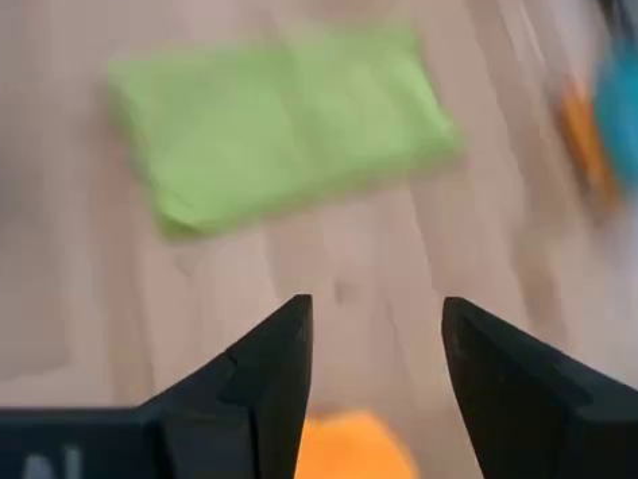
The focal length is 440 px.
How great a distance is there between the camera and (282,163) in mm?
388

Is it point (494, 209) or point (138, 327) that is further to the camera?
point (494, 209)

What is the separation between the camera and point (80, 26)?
14.51 inches

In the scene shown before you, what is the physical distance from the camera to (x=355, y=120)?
424 mm

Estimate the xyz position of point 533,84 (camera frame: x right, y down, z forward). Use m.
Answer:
(0.263, -0.190, 0.518)

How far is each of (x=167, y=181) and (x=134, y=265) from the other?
7.1cm

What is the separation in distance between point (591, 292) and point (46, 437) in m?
0.529

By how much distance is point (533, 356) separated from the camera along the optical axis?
7.0 centimetres

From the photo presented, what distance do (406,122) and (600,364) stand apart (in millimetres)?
322

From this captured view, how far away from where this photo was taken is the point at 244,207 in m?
0.367

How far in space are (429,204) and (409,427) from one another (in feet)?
0.670

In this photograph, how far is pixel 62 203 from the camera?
328mm

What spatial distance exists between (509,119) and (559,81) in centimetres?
11.6

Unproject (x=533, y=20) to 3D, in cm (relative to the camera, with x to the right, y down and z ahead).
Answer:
(28.2, -28.7, 55.4)

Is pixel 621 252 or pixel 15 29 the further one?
pixel 621 252

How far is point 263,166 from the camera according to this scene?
382mm

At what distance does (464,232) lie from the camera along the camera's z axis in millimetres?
426

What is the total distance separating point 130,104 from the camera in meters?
0.362

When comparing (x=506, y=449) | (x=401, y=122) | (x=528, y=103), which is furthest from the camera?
(x=528, y=103)

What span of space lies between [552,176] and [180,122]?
40.1 centimetres

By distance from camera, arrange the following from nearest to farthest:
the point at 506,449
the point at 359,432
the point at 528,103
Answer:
the point at 506,449 → the point at 359,432 → the point at 528,103

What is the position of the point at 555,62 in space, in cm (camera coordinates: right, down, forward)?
(30.5, -22.8, 54.3)
